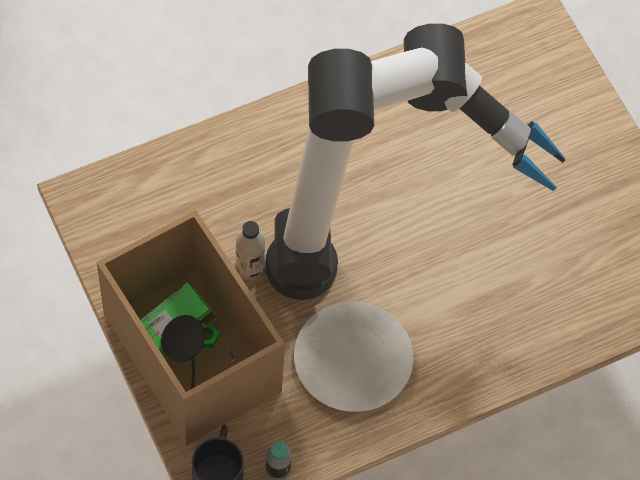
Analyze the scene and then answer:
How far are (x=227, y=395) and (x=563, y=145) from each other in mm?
875

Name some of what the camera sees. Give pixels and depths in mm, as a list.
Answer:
- bottle [278,461]: 3400 mm
- mug [218,459]: 3480 mm

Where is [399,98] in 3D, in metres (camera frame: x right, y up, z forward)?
(0.128, 0.228, 3.162)

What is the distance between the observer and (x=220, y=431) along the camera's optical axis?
343.5cm

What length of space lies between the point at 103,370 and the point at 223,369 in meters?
0.769

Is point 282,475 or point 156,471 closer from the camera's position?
point 282,475

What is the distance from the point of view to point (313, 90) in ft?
10.064

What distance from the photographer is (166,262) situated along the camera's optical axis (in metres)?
3.545

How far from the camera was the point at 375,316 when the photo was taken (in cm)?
360.8

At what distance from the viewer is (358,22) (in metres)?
4.692

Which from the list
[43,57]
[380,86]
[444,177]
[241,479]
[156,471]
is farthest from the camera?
[43,57]

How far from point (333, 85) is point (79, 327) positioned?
56.89 inches

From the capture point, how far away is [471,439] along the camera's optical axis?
4.230 metres

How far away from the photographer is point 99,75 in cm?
459.7

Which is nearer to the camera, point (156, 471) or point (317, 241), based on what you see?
point (317, 241)

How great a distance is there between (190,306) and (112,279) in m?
0.179

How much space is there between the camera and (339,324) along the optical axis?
3603 mm

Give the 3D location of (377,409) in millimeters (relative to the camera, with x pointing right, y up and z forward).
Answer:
(104, -306, 3540)
